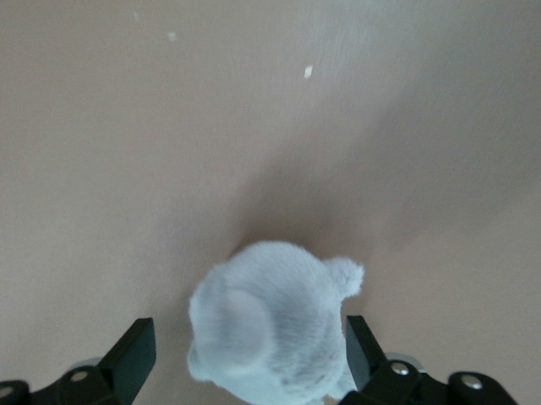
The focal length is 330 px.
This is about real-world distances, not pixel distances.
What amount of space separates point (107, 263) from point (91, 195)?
0.154 feet

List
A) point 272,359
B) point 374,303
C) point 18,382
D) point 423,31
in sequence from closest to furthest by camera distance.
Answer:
point 18,382, point 272,359, point 423,31, point 374,303

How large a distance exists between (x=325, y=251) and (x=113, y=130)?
6.11 inches

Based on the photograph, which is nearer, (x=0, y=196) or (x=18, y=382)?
(x=18, y=382)

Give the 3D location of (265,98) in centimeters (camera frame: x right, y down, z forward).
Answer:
(-0.5, -6.4, 19.9)

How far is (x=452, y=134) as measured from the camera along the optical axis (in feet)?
0.644

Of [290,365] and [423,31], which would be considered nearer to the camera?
[290,365]

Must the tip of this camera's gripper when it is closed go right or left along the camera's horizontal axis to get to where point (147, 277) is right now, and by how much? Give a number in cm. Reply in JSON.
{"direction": "left", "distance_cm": 7.3}

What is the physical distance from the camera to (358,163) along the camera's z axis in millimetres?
202

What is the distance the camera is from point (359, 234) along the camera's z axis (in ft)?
0.685

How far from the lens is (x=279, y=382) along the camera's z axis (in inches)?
6.20

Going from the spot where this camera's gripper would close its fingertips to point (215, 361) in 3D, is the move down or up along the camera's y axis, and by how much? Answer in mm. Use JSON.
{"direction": "down", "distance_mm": 18}

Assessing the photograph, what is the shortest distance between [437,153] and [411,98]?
37 millimetres

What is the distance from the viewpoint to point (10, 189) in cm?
21.5

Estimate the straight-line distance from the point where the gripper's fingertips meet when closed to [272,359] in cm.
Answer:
2.0

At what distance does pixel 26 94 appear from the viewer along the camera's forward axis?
0.204 meters

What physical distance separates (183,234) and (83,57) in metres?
0.126

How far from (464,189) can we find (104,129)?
0.751ft

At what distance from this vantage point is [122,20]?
196 mm

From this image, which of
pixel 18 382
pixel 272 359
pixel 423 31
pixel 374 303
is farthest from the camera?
pixel 374 303

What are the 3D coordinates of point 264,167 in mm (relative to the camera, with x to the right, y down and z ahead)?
(-5, -23, 205)

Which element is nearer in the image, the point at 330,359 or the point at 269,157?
the point at 330,359

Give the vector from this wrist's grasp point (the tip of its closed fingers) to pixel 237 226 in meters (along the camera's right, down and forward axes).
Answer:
(-0.012, -0.045, 0.048)

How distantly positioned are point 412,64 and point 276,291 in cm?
15.2

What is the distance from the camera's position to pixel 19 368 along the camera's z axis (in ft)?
0.770

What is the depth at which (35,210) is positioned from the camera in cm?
21.6

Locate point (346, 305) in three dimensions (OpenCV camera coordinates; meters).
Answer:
(0.048, 0.067, 0.215)
